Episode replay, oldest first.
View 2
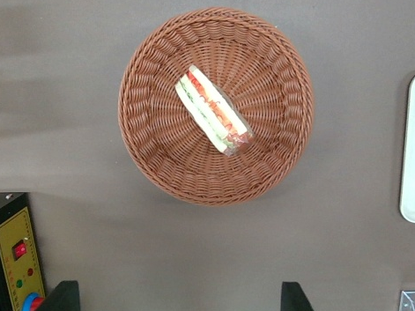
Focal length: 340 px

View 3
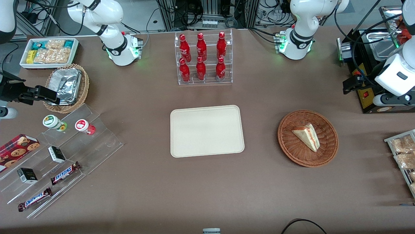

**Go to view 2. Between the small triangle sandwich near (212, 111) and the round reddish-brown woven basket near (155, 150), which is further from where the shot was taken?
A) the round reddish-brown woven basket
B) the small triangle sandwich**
A)

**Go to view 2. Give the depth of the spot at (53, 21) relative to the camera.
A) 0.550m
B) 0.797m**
A)

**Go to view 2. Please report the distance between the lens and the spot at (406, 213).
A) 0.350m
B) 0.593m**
B)

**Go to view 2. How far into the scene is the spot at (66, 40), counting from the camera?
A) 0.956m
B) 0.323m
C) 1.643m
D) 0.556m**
D)

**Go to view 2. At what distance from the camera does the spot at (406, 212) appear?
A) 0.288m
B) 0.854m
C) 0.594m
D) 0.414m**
C)

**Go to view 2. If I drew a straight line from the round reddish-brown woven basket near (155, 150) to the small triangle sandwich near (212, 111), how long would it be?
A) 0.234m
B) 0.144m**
B)

